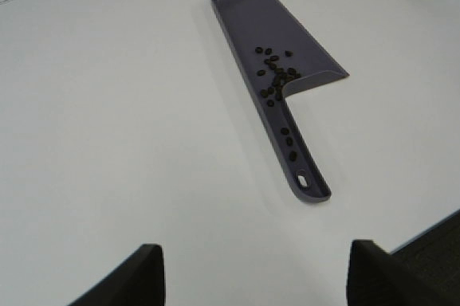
Prompt: by how far is the dustpan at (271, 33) above or below the gripper axis in the wrist cam image
Response: 53 millimeters up

Prompt: In the approach direction, what's the distance between the fingertips and the dustpan?
Response: 416 millimeters

Prompt: Should you shift left or right to be lined up with the dustpan?
Response: right

